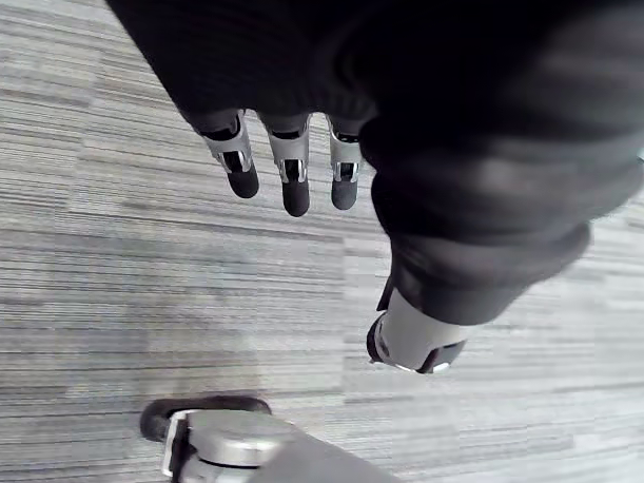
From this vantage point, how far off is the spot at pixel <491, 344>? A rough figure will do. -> approximately 60 centimeters
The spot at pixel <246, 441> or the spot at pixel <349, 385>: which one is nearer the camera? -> the spot at pixel <246, 441>
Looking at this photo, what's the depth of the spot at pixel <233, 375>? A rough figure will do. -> approximately 47 centimeters
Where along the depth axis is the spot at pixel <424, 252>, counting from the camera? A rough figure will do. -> approximately 8 centimeters
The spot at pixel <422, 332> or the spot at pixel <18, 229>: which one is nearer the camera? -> the spot at pixel <422, 332>
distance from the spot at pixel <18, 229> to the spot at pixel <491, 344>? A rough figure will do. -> approximately 79 centimeters
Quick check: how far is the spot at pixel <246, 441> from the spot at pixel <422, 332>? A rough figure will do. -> approximately 22 centimeters
